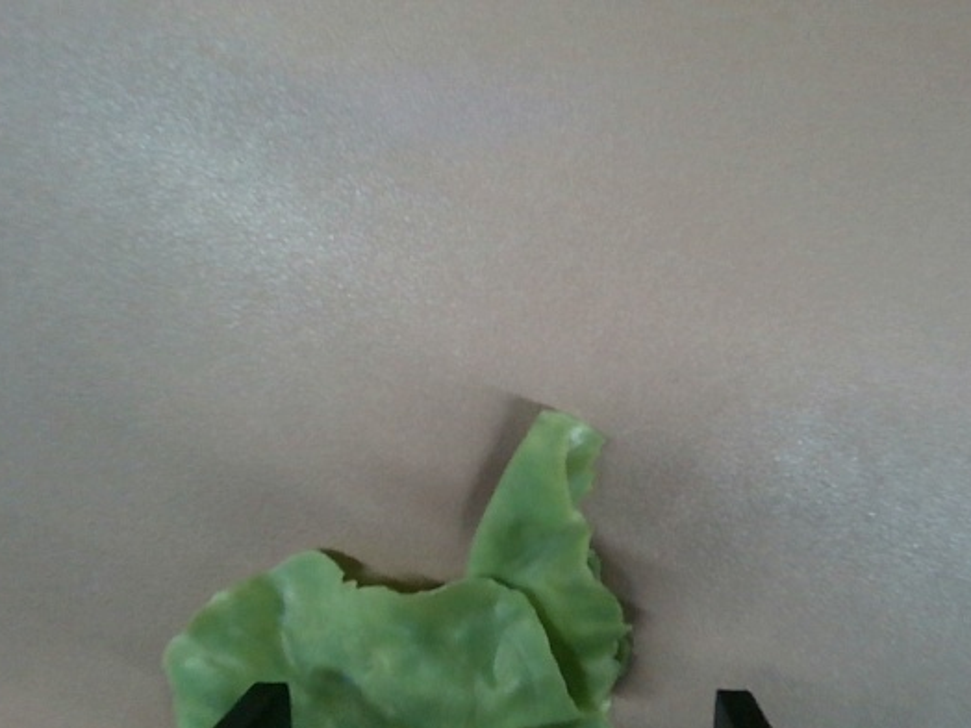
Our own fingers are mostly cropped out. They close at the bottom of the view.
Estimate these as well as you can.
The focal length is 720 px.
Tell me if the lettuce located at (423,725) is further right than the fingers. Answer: no
